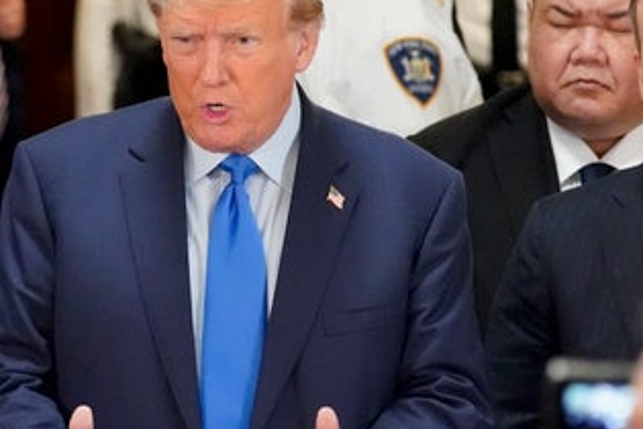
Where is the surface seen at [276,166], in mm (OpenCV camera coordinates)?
(-68, -73, 8125)

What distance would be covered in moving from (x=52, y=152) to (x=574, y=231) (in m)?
0.81

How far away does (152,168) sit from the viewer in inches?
318

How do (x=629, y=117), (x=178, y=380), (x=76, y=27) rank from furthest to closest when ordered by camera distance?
(x=76, y=27)
(x=629, y=117)
(x=178, y=380)

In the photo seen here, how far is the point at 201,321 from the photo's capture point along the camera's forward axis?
7.91 metres

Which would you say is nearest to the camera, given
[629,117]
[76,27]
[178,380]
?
[178,380]

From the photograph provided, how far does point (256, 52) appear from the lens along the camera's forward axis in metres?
8.05

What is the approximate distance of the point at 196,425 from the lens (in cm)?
775

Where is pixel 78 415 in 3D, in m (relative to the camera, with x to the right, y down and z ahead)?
(-0.33, 0.27, 7.33)

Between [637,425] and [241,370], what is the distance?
3.56m

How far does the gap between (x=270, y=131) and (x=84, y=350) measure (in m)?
0.46

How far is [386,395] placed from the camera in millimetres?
7997

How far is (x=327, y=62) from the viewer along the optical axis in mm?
10743

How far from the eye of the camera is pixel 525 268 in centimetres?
833

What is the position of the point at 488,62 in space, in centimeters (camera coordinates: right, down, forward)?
(46, -42, 1489)

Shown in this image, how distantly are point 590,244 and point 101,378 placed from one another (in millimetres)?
810

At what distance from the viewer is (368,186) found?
8.09 meters

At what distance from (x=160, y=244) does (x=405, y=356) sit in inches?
16.1

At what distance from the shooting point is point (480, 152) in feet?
31.6

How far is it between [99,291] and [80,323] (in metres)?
0.06

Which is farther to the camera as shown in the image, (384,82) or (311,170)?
(384,82)

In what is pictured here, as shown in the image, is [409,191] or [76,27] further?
[76,27]

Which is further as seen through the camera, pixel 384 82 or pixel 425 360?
pixel 384 82
